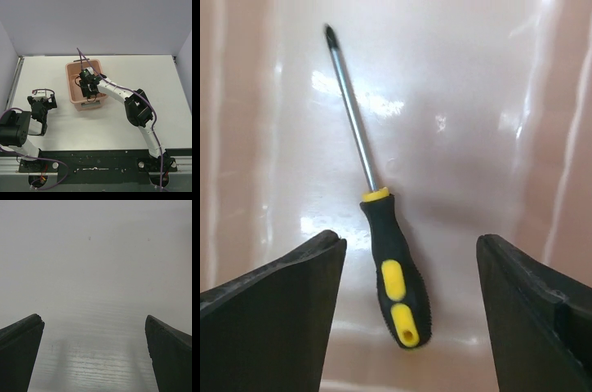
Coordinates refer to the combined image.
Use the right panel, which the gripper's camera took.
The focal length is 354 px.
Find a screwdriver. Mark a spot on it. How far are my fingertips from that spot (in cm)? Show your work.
Where the fingertips would meet: pixel (409, 237), depth ~ 14.9 cm
Screwdriver: pixel (389, 245), depth ~ 20.6 cm
Ahead = object depth - fingertip depth = 20.6 - 14.9 = 5.7 cm
Right of the fingertips ~ -1.3 cm
Down from the fingertips ~ 1.1 cm
Total distance = sqrt(ahead**2 + right**2 + down**2) = sqrt(5.7**2 + (-1.3)**2 + 1.1**2) = 5.9 cm
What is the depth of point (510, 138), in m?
0.215
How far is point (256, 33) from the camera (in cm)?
18.7
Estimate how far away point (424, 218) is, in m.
0.225
